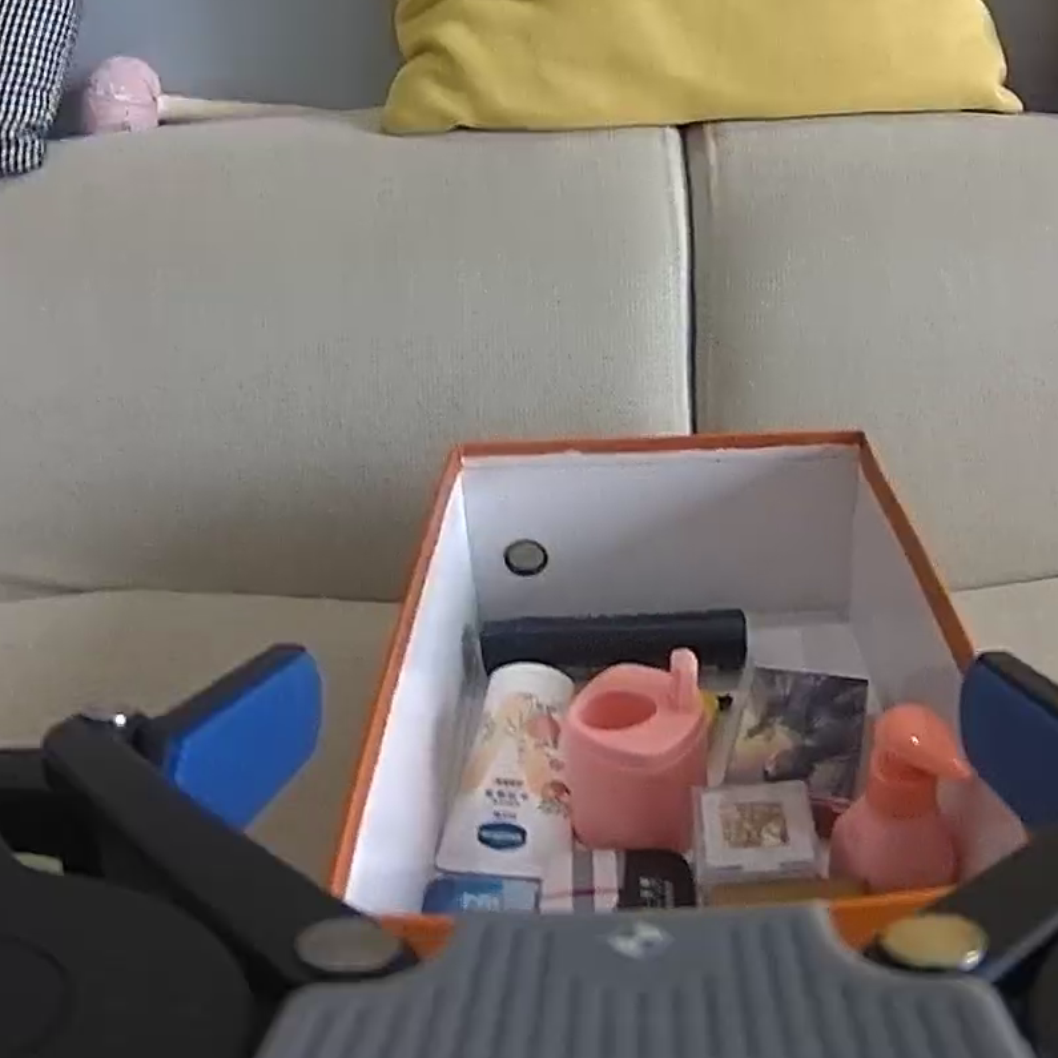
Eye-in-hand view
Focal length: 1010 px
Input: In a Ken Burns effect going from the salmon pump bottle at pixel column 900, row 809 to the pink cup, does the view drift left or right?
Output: Left.
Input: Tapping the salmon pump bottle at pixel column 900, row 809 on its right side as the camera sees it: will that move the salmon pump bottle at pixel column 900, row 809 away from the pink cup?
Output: No.
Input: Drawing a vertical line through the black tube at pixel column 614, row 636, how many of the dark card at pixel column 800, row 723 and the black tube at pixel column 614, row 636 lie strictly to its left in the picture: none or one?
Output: None.
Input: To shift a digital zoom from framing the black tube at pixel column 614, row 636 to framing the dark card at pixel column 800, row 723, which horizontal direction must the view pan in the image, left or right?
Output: Right.
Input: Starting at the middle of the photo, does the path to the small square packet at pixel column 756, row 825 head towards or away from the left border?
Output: Away from.
